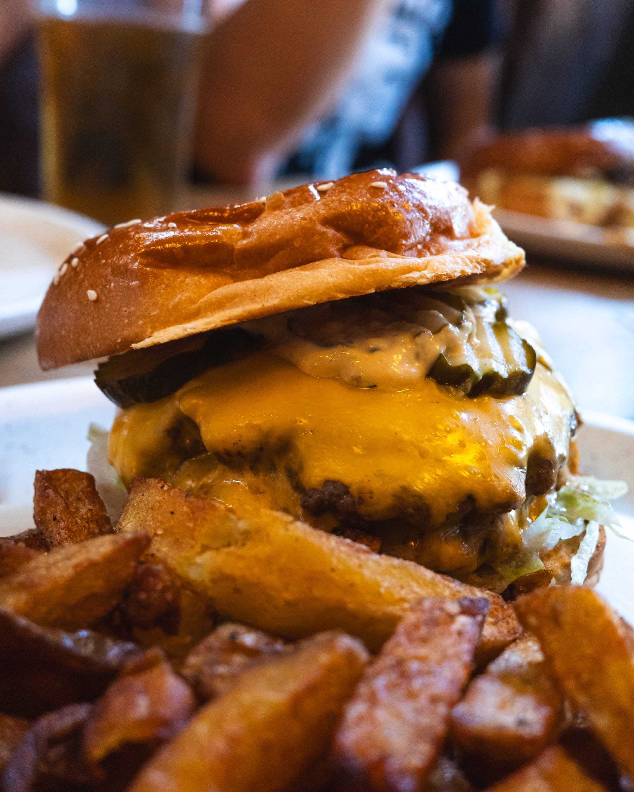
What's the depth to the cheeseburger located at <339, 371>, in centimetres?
The cheeseburger located at <339, 371> sits about 26.2 cm away.
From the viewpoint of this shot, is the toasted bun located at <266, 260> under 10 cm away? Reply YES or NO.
NO
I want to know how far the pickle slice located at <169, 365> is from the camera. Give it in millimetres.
That's 277 mm.
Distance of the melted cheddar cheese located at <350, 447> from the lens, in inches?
It's 9.9 in away.
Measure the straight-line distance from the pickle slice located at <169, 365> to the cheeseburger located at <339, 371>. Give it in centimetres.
approx 4.4 cm
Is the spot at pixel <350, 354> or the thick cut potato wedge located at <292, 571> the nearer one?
The thick cut potato wedge located at <292, 571> is nearer the lens.
